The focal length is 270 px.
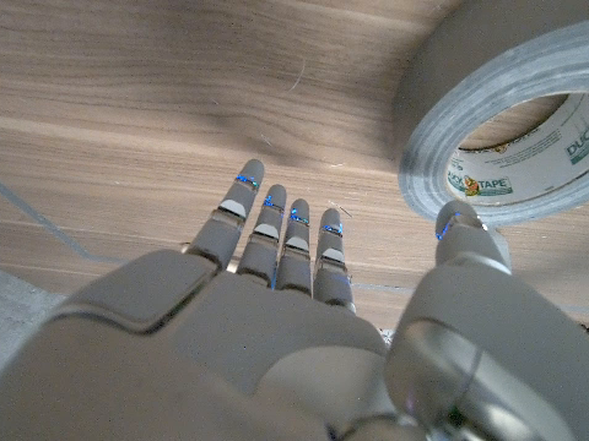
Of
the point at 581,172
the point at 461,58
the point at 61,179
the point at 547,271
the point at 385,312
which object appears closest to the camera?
the point at 461,58

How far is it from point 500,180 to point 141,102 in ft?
0.810

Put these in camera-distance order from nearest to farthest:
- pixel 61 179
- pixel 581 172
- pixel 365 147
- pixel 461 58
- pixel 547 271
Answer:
1. pixel 461 58
2. pixel 581 172
3. pixel 365 147
4. pixel 61 179
5. pixel 547 271

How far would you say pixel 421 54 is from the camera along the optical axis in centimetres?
14.7

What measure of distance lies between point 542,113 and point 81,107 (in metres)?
0.309

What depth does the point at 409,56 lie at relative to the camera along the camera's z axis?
0.154m

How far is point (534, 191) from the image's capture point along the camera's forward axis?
166 mm

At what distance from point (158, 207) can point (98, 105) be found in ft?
0.365

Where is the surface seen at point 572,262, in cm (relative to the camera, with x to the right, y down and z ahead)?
(34.1, 4.8, 32.4)

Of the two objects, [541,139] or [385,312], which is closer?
[541,139]

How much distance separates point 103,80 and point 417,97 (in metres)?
0.192

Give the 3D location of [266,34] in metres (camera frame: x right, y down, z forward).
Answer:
(-0.015, -0.094, 0.152)

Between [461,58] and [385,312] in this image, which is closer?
[461,58]

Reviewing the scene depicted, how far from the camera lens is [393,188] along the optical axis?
243mm

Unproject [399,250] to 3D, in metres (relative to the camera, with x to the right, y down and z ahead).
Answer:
(0.130, 0.035, 0.332)

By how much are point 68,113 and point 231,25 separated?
14.1 cm

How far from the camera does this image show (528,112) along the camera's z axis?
17.1cm

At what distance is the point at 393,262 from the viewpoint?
0.360 m

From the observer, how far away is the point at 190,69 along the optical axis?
17.0 cm

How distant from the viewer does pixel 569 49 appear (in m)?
0.101

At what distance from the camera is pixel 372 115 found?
18.6cm

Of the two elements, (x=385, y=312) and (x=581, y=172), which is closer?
(x=581, y=172)

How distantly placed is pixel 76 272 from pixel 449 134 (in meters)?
0.530
